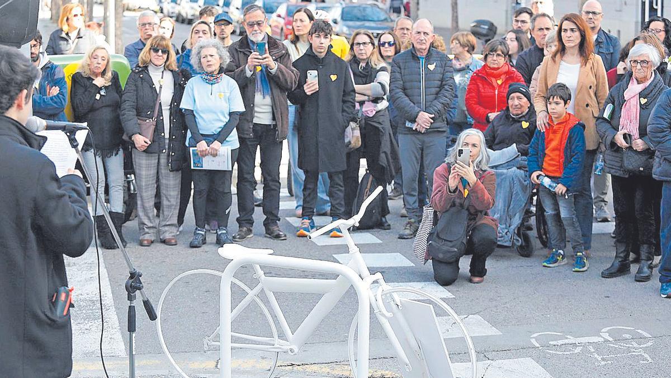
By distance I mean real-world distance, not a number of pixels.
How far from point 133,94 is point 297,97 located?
5.51 feet

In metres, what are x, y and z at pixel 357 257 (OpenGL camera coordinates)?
(0.11, -0.34, -4.50)

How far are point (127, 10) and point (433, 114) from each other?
46.8 metres

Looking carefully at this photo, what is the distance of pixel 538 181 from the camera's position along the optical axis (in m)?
8.28

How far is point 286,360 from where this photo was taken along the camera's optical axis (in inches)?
226

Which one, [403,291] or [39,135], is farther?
[403,291]

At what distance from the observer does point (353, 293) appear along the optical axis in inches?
268

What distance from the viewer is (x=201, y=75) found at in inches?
344

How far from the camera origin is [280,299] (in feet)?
23.0

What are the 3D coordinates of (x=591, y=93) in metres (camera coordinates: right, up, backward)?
(2.42, 0.90, -8.62)

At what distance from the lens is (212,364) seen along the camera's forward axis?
5598 millimetres

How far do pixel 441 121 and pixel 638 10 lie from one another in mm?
22881

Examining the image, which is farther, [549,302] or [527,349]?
[549,302]

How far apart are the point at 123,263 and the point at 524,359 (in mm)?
4038

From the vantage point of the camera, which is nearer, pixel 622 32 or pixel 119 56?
pixel 119 56

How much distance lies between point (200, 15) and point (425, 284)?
546 centimetres

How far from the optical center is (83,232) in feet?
11.4

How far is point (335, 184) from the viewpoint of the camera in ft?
31.5

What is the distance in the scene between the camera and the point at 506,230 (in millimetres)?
8586

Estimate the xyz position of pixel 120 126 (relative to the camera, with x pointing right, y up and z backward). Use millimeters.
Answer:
(-2083, 601, -8828)

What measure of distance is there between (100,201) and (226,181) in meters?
4.76

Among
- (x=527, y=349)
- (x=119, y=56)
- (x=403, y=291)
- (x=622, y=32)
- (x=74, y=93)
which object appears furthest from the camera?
(x=622, y=32)

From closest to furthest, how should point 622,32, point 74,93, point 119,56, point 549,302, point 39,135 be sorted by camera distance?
point 39,135, point 549,302, point 74,93, point 119,56, point 622,32
